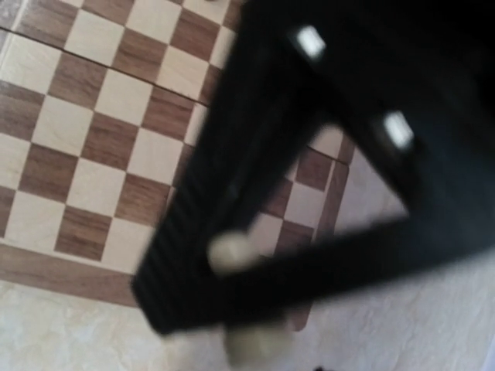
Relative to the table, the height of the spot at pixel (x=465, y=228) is 22 centimeters.
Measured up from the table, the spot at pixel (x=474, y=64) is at 22 centimeters.
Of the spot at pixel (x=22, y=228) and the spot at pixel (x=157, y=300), the spot at pixel (x=22, y=228) is lower.
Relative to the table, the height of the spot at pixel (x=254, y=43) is 19 centimeters.
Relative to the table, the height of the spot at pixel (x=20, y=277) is 0 centimeters.
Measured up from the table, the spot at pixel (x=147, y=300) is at 17 centimeters.
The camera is 25 centimeters above the table.
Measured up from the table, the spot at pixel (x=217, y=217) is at 18 centimeters.
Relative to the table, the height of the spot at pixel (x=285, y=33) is 19 centimeters.
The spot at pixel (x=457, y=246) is 22 centimeters above the table.
